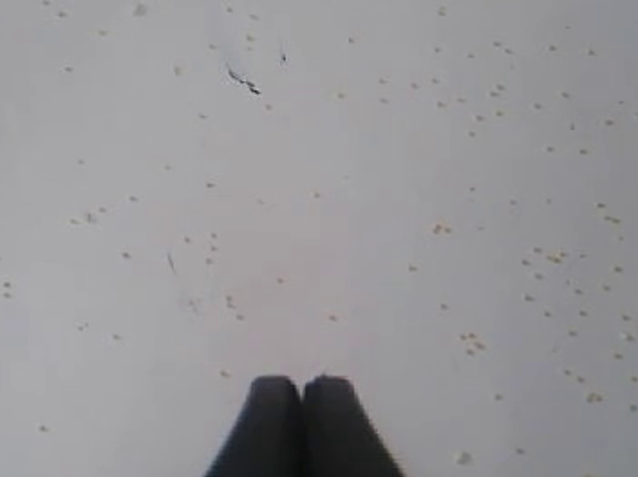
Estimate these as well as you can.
Camera-to-spot at [324, 243] range?
30 cm
The spot at [309, 29] is how far from the spot at [306, 121]?
4 cm
At what distance from the camera does the spot at [503, 82] appear?
32 cm
